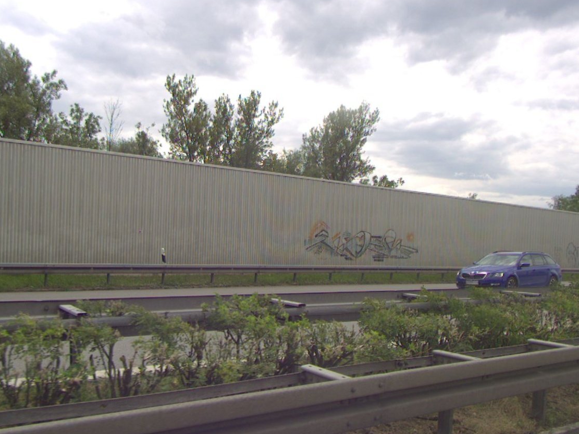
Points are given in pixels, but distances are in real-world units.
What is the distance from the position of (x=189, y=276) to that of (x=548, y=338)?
1470cm

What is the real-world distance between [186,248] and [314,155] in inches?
1554

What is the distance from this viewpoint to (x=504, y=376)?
3978 mm

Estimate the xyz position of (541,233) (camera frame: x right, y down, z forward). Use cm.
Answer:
(1678, 119, 3784)

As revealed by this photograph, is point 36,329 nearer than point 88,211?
Yes

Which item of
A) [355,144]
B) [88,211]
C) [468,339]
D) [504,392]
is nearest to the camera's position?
[504,392]

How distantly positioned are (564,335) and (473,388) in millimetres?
2267

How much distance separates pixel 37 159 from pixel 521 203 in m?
30.7

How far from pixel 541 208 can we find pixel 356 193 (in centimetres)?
1816

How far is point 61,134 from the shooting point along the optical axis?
4161 cm

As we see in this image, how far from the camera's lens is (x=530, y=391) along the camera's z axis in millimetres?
4761

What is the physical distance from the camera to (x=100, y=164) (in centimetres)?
1738

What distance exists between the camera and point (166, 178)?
19.0 m

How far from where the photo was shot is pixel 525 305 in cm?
563

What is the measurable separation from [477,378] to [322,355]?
3.63 ft

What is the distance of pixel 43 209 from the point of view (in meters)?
16.0

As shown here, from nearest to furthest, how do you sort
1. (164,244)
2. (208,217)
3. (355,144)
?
(164,244) < (208,217) < (355,144)

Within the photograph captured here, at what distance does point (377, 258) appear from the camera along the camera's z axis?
2696cm

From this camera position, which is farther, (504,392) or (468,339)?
(468,339)

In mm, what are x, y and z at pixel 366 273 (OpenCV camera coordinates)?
(3417, 2522, 24153)

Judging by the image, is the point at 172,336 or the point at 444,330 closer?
the point at 172,336

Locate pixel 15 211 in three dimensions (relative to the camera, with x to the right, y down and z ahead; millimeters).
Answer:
(-8794, -207, 15469)

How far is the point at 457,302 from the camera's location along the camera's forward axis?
5644 mm
